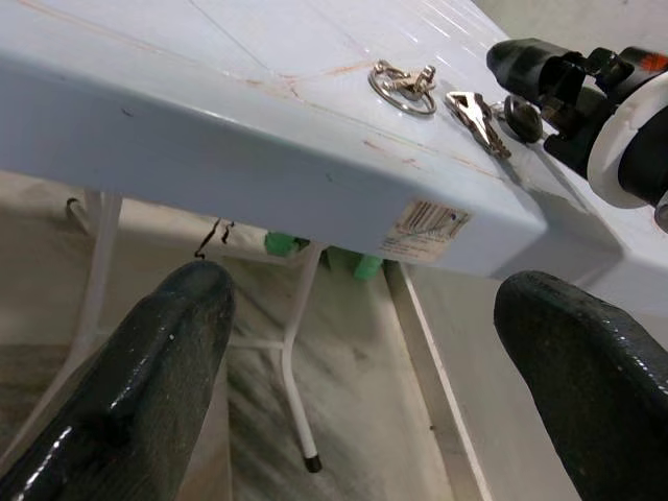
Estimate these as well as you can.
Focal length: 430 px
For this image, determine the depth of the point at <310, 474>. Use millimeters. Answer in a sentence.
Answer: Relative to the camera, the point at <310, 474> sits at a depth of 806 millimeters.
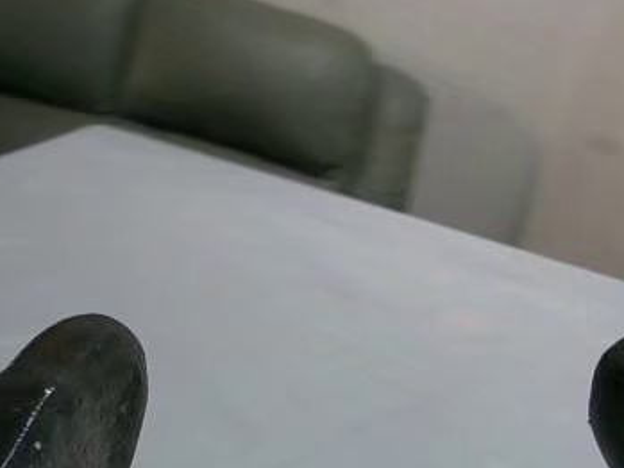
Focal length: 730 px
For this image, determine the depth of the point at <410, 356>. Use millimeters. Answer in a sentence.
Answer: Relative to the camera, the point at <410, 356> sits at a depth of 419 millimeters.
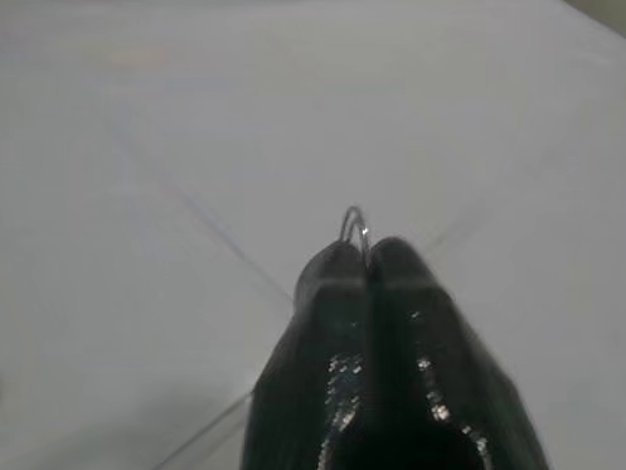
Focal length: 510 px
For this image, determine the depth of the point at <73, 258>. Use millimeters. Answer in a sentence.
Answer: Relative to the camera, the point at <73, 258> sits at a depth of 162 millimeters.
